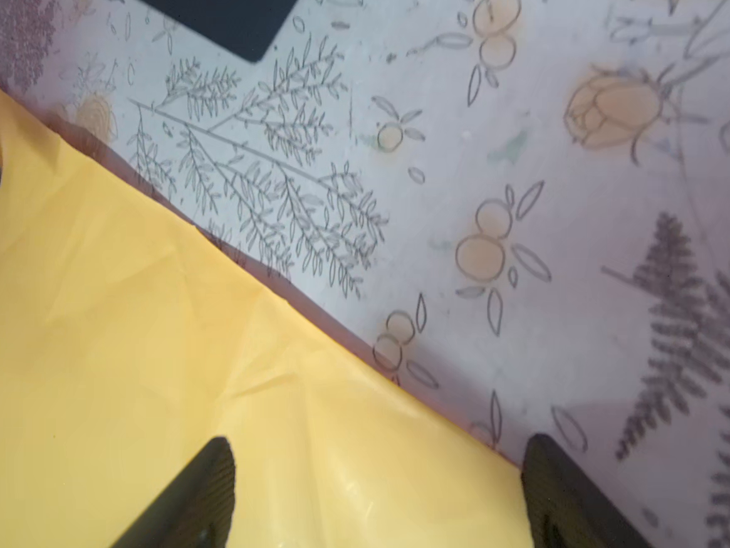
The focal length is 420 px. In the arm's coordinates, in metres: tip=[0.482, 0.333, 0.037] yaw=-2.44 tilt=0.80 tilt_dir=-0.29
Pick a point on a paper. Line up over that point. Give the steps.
Paper: pixel (91, 346)
Where the gripper would land: (421, 441)
Gap right in the picture ≈ -0.166 m
Gap up in the picture ≈ 0.014 m
Picture right, in the arm's axes = (cos(yaw), sin(yaw)) = (cos(-2.44), sin(-2.44)) = (-0.764, -0.645)
Picture up, in the arm's axes = (-sin(yaw), cos(yaw)) = (0.645, -0.764)
Move = gap right × picture right + gap up × picture up = -0.166 × (-0.764, -0.645) + 0.014 × (0.645, -0.764) = (0.136, 0.096) m
Target = tip + move = (0.482, 0.333) + (0.136, 0.096) = (0.618, 0.429) m
Length of the move = √(0.136² + 0.096²) = 0.166 m
Lined up already (within 0.02 m)? 0.166 ≥ 0.02, so no
